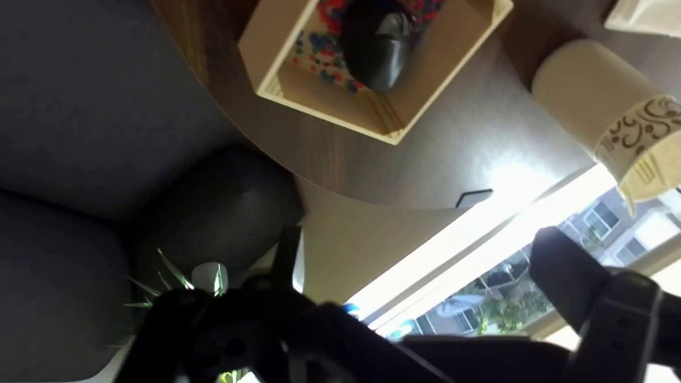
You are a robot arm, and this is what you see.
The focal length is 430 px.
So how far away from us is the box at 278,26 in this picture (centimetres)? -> 26.6
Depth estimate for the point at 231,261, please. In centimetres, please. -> 130.7
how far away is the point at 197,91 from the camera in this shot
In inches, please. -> 40.9
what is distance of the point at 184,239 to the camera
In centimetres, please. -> 119.6
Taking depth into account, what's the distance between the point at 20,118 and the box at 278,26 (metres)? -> 0.930
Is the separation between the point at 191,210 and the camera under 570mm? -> No
